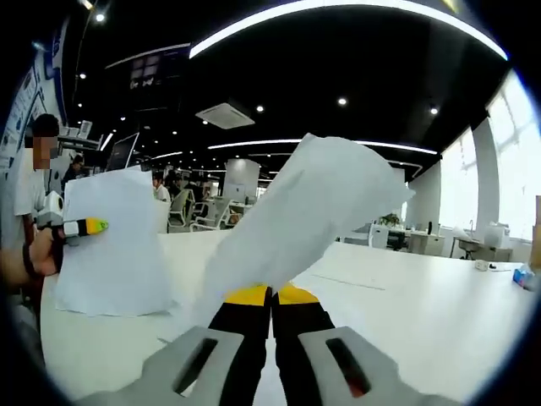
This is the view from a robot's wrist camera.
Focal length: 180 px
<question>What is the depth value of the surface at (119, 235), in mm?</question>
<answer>about 233 millimeters</answer>
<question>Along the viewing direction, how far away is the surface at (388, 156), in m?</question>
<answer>about 4.241 meters</answer>
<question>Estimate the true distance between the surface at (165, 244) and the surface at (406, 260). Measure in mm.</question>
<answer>about 957 millimeters</answer>
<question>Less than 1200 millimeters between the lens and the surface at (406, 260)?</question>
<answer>yes</answer>
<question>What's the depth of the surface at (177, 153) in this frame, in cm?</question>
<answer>about 474.7 centimeters</answer>
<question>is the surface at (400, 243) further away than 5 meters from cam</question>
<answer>no</answer>
